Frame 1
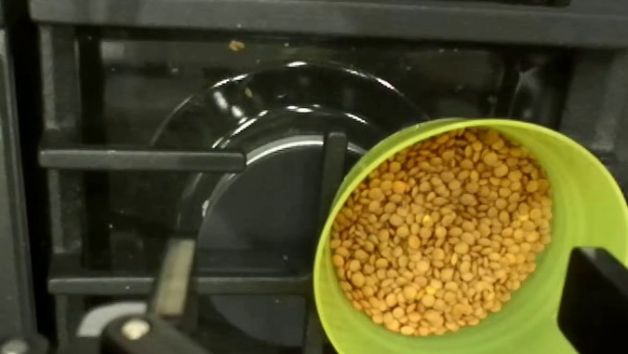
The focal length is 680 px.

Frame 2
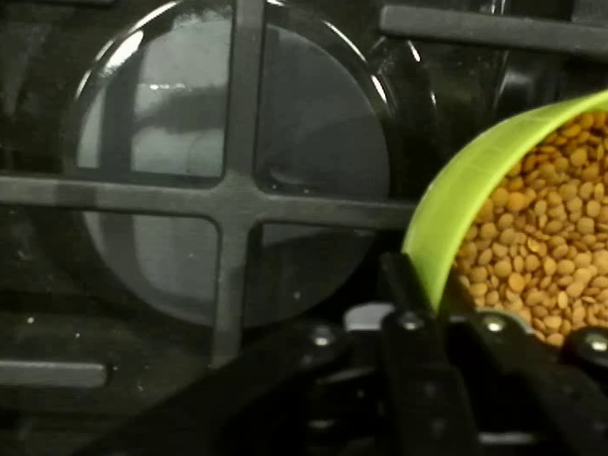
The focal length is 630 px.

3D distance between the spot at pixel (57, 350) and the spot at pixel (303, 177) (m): 0.14
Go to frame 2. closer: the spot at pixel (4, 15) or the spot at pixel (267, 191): spot at pixel (267, 191)
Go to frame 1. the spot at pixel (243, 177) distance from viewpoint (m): 0.32
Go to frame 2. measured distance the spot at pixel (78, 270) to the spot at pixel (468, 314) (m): 0.19
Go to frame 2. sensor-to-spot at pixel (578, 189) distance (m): 0.19
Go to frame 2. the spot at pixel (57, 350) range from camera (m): 0.28
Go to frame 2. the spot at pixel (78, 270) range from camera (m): 0.27
